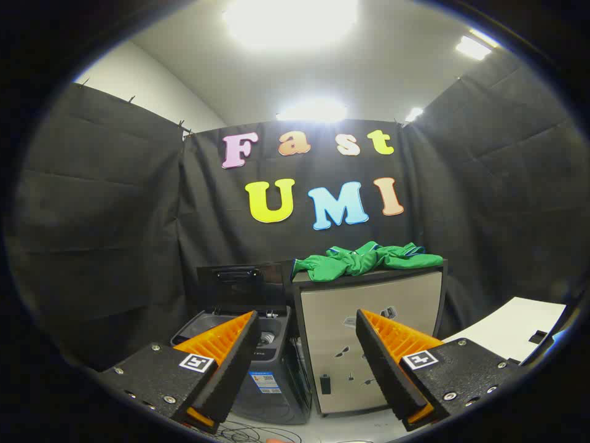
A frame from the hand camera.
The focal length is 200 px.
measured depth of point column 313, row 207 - 129.4 cm
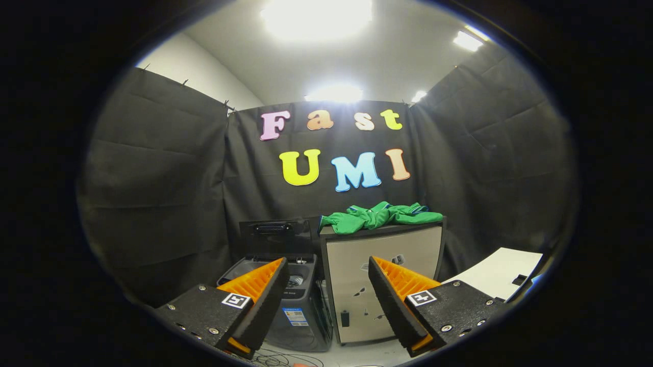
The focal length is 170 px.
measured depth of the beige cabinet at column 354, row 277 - 46.8 cm
